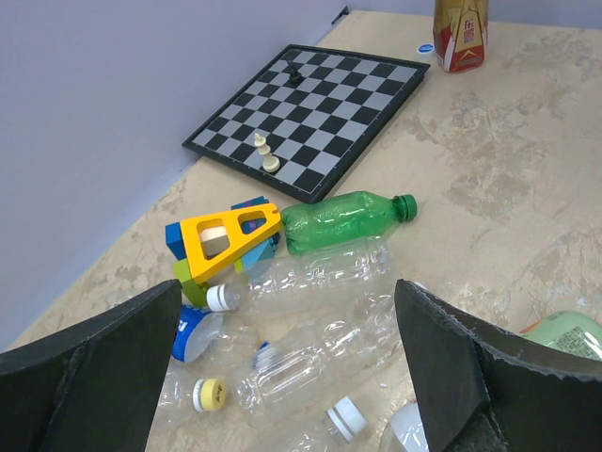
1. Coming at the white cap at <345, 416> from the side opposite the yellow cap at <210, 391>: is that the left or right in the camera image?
right
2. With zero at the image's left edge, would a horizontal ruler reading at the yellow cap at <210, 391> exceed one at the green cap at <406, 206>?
no
